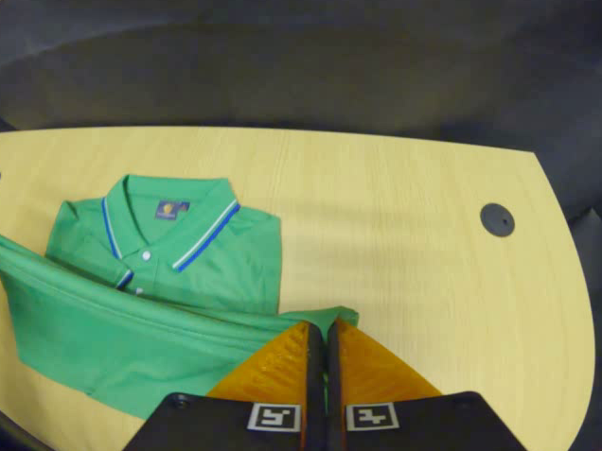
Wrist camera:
How far away does pixel x=551, y=34 sit from the point where this was shot? Answer: The camera is 0.195m from pixel x=551, y=34.
Nearer to camera: pixel x=264, y=388, or the shirt at x=130, y=315? Answer: Pixel x=264, y=388, it seems.
Pixel x=309, y=402 or the table at x=395, y=239: which one is nearer the camera? Answer: Pixel x=309, y=402 is the nearer one.
Pixel x=466, y=109: less than 0.1m from camera? True or false? Answer: false
What's the depth of pixel x=533, y=272 in this frame? Answer: Roughly 0.296m.
Please estimate how far the shirt at x=130, y=315 lies from pixel x=551, y=34. Answer: I get 0.584m.
